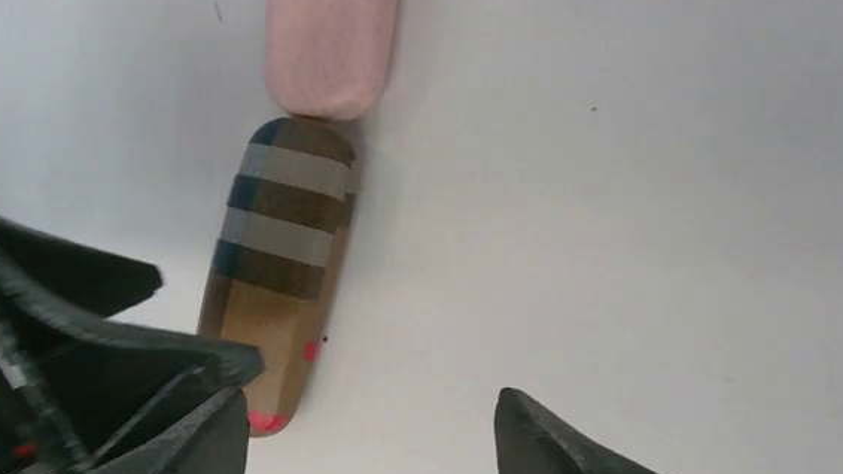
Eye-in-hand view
1. how far forward along the gripper's axis is the pink case located at column 331, row 5 relative to the finger tips
In centimeters, please.
Roughly 21.8 centimetres ahead of the tips.
2. Please say if the pink case located at column 331, row 5 is on the left or right of the tool.
It's left for the pink case located at column 331, row 5.
3. how much to nudge the hand left or right for the brown plaid case located at column 286, row 222
In centimeters, please.
4.0 centimetres left, more or less.
